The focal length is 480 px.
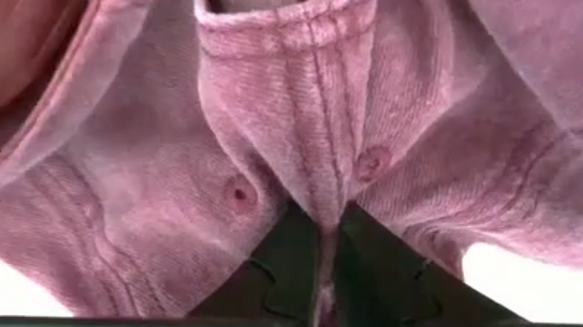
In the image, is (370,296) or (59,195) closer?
(370,296)

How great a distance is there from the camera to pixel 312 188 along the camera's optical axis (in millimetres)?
97

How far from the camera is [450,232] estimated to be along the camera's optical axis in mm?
119

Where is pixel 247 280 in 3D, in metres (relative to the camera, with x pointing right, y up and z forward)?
(-0.006, -0.016, 0.067)

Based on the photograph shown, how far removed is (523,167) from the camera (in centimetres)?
11.4

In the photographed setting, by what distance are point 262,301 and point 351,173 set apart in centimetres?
4.4

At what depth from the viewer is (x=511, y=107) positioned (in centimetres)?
11.3

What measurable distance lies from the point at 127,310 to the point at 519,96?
0.350 ft

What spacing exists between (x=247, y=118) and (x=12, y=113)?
5.6cm

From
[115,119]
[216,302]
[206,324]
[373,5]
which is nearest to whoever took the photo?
[206,324]

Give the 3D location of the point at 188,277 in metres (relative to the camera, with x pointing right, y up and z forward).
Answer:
(-0.025, -0.028, 0.116)

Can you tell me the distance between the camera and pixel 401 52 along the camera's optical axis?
10.2cm

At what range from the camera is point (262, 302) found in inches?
2.42

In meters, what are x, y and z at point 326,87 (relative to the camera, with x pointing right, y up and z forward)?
(0.007, 0.015, 0.092)

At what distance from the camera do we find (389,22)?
0.328ft

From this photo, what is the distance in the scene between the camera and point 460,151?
0.11 metres

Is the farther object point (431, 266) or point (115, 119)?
point (115, 119)

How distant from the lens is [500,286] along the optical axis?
191mm

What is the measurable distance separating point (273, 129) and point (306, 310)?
0.136 feet

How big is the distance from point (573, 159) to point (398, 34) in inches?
2.03

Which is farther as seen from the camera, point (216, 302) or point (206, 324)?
point (216, 302)

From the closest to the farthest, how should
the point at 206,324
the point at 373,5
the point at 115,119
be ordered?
the point at 206,324 → the point at 373,5 → the point at 115,119

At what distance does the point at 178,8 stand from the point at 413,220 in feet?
0.24
